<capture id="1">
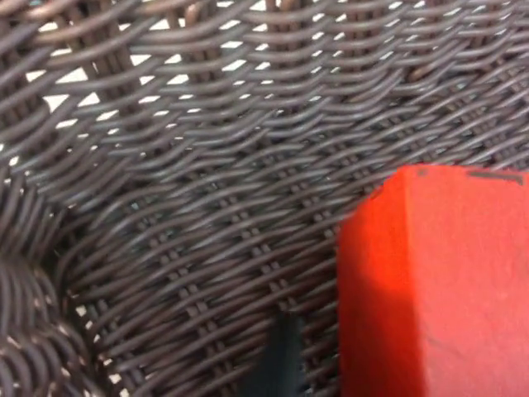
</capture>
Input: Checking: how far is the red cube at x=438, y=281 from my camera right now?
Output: Approximately 3.7 in.
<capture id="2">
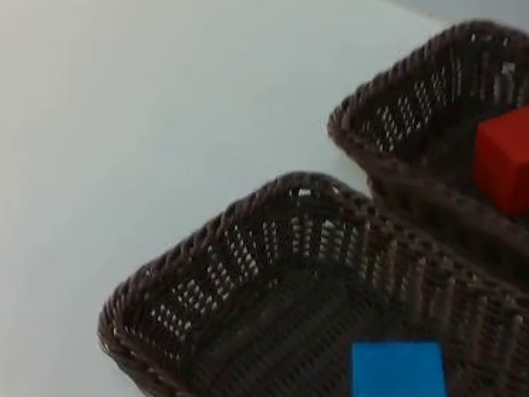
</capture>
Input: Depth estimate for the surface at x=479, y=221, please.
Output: Approximately 21.0 in.
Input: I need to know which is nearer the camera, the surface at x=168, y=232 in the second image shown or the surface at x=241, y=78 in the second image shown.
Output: The surface at x=168, y=232 in the second image shown.
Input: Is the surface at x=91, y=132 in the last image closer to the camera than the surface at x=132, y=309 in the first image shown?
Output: Nope.
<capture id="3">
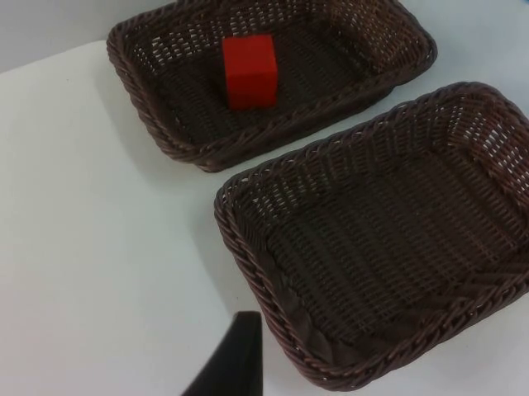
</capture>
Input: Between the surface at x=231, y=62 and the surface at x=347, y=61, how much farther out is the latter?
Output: Approximately 3.0 in.
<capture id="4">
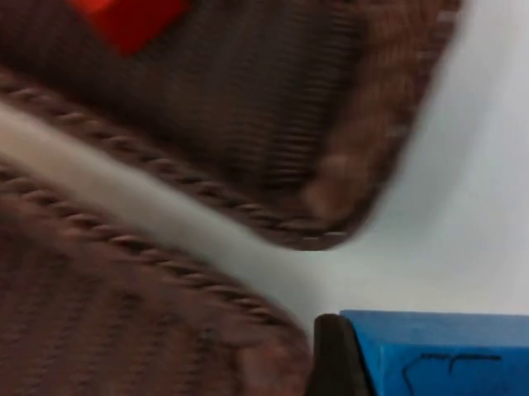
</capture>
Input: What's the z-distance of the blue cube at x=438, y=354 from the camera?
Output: Approximately 3.2 in.
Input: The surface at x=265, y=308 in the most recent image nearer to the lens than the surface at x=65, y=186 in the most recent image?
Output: Yep.
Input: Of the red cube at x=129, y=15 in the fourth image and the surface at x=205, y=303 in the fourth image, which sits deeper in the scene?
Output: The red cube at x=129, y=15 in the fourth image.
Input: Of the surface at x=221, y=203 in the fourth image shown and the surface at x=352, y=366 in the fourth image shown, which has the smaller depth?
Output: The surface at x=352, y=366 in the fourth image shown.
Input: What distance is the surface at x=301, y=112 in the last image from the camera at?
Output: Approximately 11.5 in.
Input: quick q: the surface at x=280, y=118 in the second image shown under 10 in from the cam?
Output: Nope.
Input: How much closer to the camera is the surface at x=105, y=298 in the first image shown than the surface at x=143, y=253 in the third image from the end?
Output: 19.5 in.
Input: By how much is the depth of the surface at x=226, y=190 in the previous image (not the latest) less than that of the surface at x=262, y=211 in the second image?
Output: 5.8 in.
